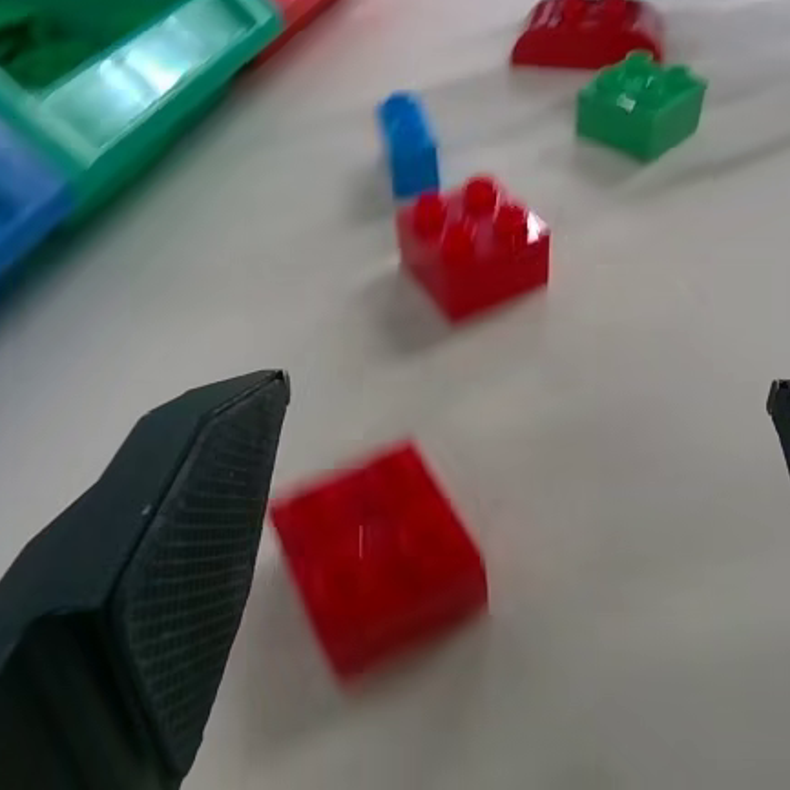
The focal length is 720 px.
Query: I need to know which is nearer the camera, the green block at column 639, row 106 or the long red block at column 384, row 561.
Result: That's the long red block.
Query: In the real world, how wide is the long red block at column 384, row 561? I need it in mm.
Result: 30 millimetres or so.
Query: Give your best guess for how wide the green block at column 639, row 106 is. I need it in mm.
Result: Just about 42 millimetres.
